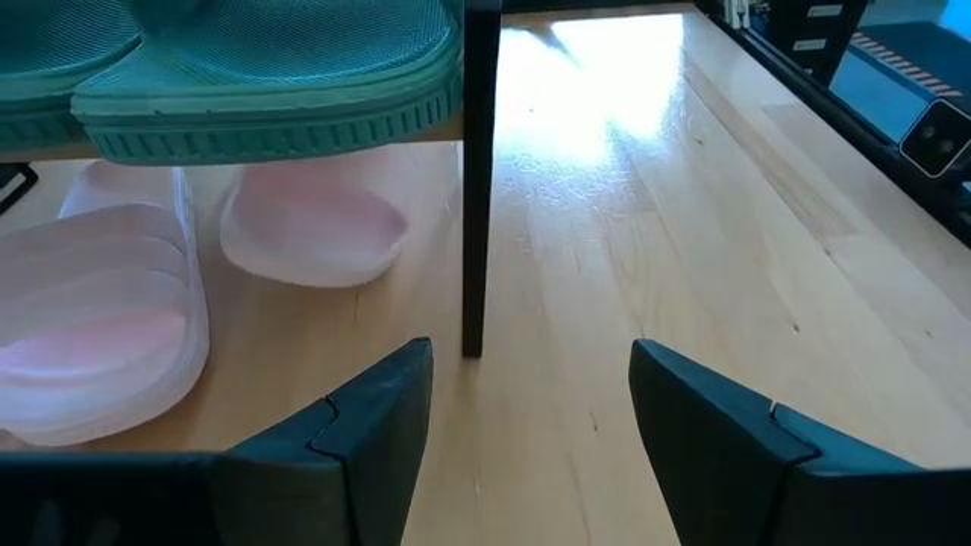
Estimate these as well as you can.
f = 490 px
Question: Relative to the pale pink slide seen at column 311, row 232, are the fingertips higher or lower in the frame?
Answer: Lower

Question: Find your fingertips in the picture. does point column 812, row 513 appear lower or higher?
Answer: Lower

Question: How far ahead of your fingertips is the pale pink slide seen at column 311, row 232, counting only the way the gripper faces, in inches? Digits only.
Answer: 9.7

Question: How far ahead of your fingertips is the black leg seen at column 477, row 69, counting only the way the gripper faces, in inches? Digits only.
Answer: 2.8

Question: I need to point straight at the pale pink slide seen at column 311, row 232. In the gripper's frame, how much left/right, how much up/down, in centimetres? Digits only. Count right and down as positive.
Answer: (-14.0, 3.4)

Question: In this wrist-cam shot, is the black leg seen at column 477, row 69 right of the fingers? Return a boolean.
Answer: False

